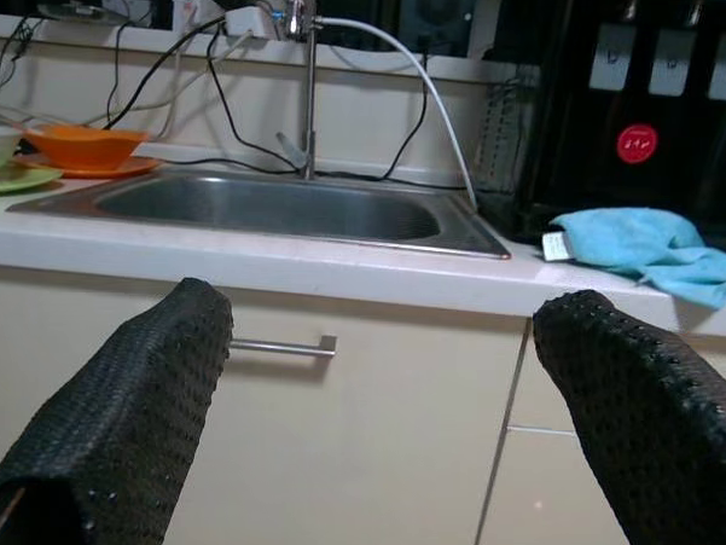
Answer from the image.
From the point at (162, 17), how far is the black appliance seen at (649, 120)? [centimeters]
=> 85.3 cm
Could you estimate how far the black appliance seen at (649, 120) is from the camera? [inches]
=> 22.5 in
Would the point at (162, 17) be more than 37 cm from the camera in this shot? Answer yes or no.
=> Yes
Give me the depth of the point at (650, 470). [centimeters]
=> 6.9 cm
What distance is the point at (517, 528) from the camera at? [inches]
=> 21.7 in
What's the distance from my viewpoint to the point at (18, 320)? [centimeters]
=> 47.6 cm
